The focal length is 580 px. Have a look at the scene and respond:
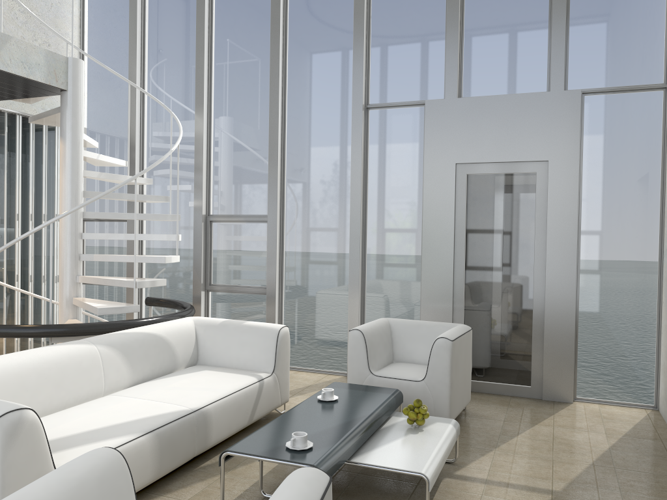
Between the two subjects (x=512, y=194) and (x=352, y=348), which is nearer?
(x=352, y=348)

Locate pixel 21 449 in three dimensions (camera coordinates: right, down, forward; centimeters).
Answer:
(-123, 79, 227)

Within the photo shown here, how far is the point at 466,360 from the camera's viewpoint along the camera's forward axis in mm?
4465

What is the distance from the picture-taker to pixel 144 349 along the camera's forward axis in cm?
402

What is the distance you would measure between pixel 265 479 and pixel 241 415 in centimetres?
64

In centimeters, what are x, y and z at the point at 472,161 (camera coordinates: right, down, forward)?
(127, -81, 527)

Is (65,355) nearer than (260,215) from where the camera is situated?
Yes

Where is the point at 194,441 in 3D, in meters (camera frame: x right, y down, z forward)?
(-0.81, 1.12, 3.38)

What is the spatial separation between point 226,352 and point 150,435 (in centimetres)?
150

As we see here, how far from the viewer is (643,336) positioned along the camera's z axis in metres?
4.88

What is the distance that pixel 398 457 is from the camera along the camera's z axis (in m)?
2.96

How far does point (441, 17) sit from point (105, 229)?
450 cm

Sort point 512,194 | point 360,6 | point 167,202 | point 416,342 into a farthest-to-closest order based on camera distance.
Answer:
point 167,202, point 360,6, point 512,194, point 416,342

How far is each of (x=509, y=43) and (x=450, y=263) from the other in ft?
6.80

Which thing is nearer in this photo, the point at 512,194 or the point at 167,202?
the point at 512,194

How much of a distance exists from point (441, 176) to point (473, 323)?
1.39 m

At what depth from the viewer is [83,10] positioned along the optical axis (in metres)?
7.03

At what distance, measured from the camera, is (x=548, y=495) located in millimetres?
3167

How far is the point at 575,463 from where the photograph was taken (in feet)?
12.0

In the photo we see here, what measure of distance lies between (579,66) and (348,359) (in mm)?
3232

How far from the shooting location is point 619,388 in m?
4.96

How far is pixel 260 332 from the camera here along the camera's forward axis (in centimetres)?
446

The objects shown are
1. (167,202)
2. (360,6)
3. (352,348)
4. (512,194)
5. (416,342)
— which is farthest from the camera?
(167,202)
